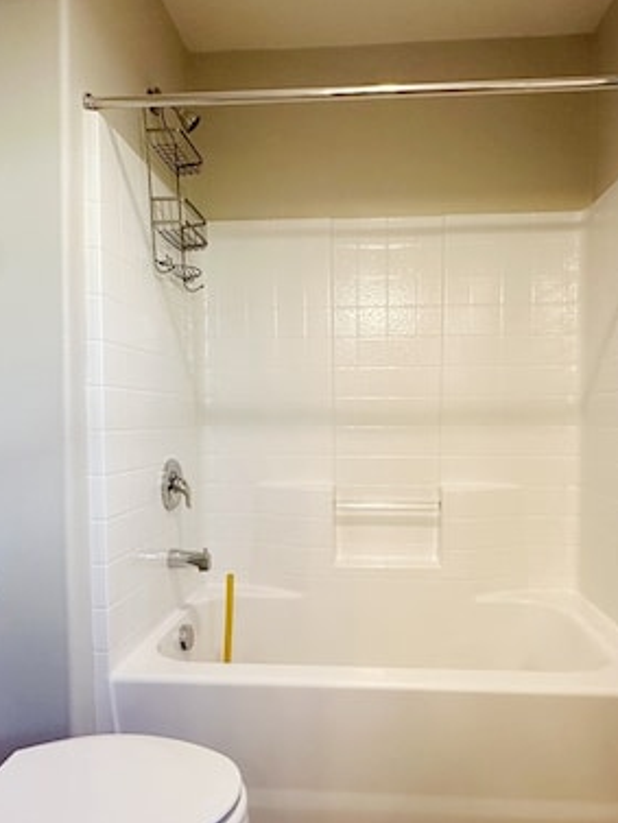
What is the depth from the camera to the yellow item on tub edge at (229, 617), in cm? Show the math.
Edge pixels: (230, 571), (227, 663)
True span parallel to the image plane ≈ 31.1 cm
Span in the image = √((230 - 227)² + (663 - 571)²) = 92 px
Focal length ≈ 560 px
Distance from the camera = focal length · true span / span in the image = 560 · 31.1 / 92 = 189.3 cm
